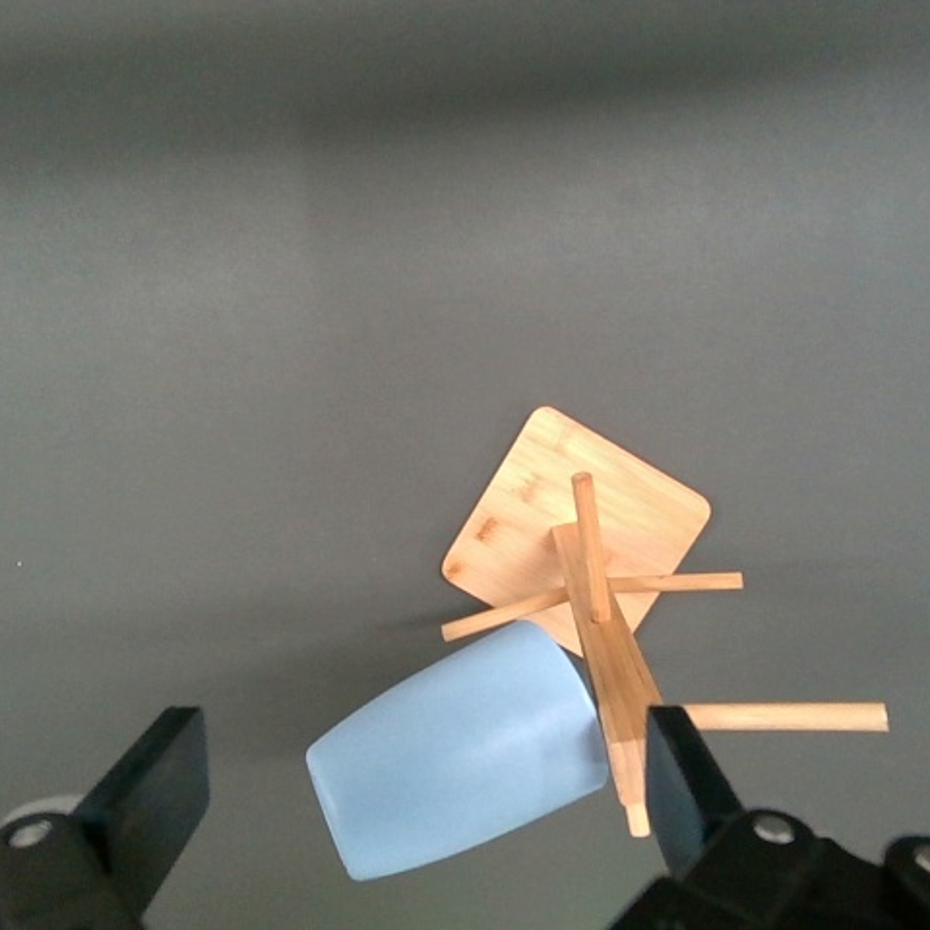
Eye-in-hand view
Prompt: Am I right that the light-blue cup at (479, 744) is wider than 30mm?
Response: yep

